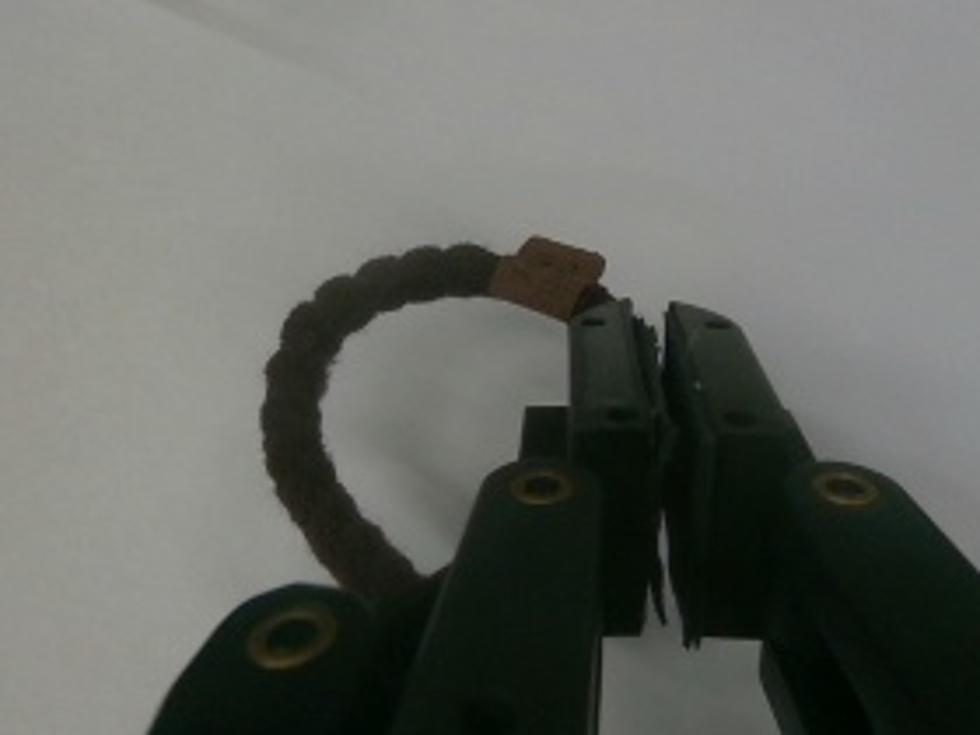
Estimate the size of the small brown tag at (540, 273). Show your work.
True size ≈ 1.1 cm
Edges: (503, 260), (585, 289)
Size in the image = √((585 − 503)² + (289 − 260)²) = 87 px
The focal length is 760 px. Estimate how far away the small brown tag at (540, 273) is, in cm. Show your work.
Distance = focal length × true size / size in the image = 760 × 1.1 / 87 = 9.6 cm
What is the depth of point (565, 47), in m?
0.213
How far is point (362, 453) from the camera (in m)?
0.160
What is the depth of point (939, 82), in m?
0.206
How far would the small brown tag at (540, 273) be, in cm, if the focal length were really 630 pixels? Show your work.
Distance = focal length × true size / size in the image = 630 × 1.1 / 87 = 8.0 cm
